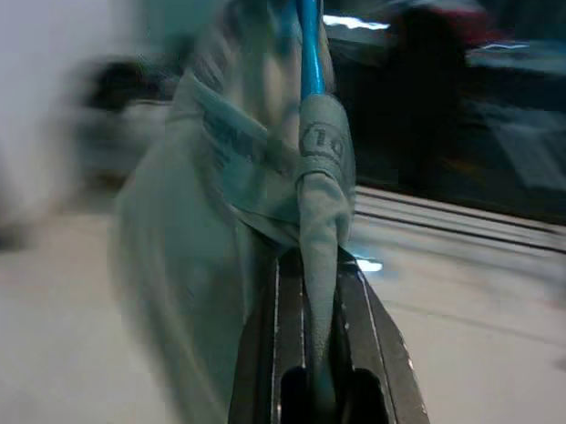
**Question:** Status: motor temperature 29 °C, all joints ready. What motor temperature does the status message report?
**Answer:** The motor temperature is 29 °C.

**Question:** closer to camera: the point at <274, 38> or the point at <19, 363>? Return JSON.
**Answer:** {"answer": "point at <274, 38>"}

**Question:** Find the distance between the point at <308, 14> and the fabric at pixel <318, 223>. Report lengths in inches. No need to be exact. Return JSON.
**Answer:** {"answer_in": 3}

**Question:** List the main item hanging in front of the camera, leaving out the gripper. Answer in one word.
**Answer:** Fabric

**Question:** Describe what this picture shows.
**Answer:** A dark gripper is at the bottom of the view in front of a hanging greenish-grey piece of fabric, with a blurry pale surface and a dark glassy area behind it.

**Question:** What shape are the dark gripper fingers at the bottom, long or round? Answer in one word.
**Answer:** Long

**Question:** In this picture, how far from the camera is the fabric at pixel <318, 223> (inches)? No need to be exact. Return JSON.
**Answer:** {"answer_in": 3}

